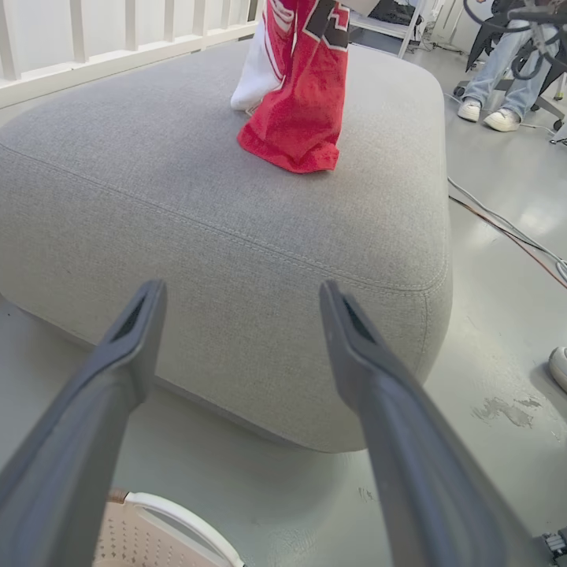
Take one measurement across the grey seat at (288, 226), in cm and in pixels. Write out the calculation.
Physical size ~ 48.5 cm
Opposite edges: (28, 110), (451, 300)
Size in pixels = sqrt((451 - 28)**2 + (300 - 110)**2) = 464 px
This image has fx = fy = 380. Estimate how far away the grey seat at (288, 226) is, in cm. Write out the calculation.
Depth = focal length * physical size / size in pixels = 380 * 48.5 / 464 = 39.7 cm
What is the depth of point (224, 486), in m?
0.48
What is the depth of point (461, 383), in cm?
66.2
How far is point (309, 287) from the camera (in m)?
0.33
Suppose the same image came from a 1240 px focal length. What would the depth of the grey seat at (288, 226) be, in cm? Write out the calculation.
Depth = focal length * physical size / size in pixels = 1240 * 48.5 / 464 = 129.6 cm
